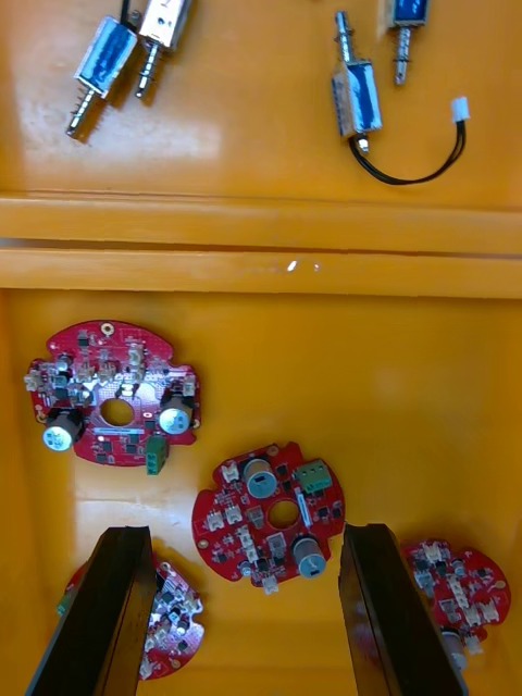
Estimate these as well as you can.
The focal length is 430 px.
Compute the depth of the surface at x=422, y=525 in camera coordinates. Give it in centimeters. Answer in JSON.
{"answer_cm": 26.1}
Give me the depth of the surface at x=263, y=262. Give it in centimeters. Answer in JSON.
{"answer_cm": 15.7}
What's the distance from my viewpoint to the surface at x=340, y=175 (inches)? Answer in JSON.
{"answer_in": 8.3}
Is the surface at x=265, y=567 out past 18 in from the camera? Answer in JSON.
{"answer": false}
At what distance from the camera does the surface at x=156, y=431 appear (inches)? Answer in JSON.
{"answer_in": 9.3}
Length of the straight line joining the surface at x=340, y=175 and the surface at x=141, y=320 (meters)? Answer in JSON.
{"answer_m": 0.125}
